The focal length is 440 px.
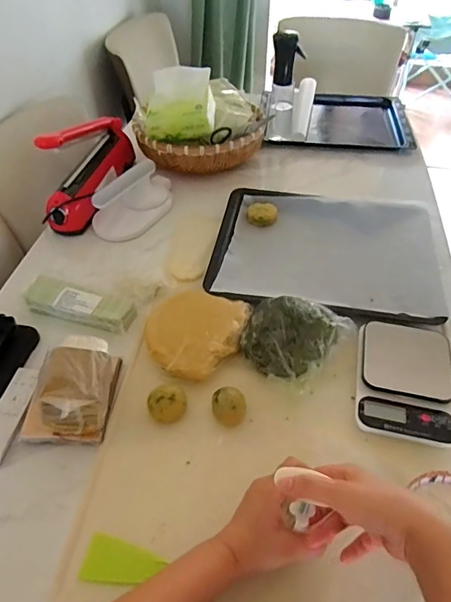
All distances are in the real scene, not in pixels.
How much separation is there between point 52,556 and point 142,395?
212mm

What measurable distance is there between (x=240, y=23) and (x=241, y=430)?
68.82 inches

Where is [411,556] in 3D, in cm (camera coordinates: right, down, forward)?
(14.5, 20.0, 34.0)

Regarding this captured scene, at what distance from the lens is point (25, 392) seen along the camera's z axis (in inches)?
23.90

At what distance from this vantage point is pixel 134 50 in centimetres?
157.0

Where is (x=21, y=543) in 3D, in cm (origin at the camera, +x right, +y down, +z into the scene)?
(-22.9, 27.3, 48.9)

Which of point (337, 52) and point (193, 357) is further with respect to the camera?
point (337, 52)

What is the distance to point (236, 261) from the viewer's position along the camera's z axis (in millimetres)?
783

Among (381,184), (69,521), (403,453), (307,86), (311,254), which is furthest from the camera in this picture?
(307,86)

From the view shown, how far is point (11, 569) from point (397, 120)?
1.240m

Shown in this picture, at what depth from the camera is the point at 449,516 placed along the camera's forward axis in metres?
0.470

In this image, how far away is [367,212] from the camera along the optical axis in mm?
855

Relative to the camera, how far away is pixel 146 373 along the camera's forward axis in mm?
639

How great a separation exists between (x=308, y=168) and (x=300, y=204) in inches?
8.64

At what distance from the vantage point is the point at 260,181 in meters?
1.034

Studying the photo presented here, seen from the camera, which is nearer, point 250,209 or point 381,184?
point 250,209

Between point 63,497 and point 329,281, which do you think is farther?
point 329,281

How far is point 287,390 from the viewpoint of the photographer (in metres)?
0.619

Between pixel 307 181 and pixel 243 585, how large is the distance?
836mm

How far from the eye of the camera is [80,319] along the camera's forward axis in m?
0.685

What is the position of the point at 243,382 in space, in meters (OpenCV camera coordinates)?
(0.026, 0.116, 0.621)

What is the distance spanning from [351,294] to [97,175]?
1.862 ft

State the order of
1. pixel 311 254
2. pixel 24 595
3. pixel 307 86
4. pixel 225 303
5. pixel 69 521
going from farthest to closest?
pixel 307 86
pixel 311 254
pixel 225 303
pixel 69 521
pixel 24 595
